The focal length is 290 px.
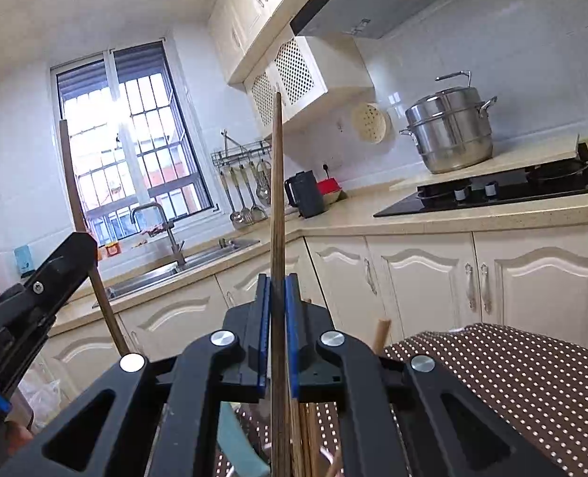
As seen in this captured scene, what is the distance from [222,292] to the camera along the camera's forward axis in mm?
1127

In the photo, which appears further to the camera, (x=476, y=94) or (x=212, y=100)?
(x=212, y=100)

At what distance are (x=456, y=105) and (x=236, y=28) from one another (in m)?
1.307

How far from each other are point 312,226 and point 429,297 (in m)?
0.596

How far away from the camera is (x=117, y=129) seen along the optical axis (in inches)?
58.31

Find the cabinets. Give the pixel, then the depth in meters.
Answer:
(417, 276), 0.801 meters

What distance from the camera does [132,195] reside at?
61.22 inches

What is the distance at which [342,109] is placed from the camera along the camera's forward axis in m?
1.533

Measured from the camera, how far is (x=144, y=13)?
1.241m

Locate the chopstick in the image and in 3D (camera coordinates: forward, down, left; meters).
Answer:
(277,210), at (0.139, -0.013, 0.008)

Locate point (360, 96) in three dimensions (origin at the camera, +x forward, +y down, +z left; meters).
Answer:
(1.380, -0.743, -0.360)

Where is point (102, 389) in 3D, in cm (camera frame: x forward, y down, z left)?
(5.4, 4.0, 4.7)

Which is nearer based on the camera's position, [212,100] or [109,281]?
[109,281]

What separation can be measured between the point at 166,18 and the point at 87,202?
1.328 meters

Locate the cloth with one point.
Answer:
(512, 379)

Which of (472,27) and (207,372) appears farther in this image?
(472,27)

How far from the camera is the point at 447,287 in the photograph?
0.713 meters

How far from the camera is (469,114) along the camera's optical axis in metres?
0.686

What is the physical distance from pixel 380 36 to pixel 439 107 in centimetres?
67.6

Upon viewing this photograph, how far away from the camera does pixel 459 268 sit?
661 millimetres
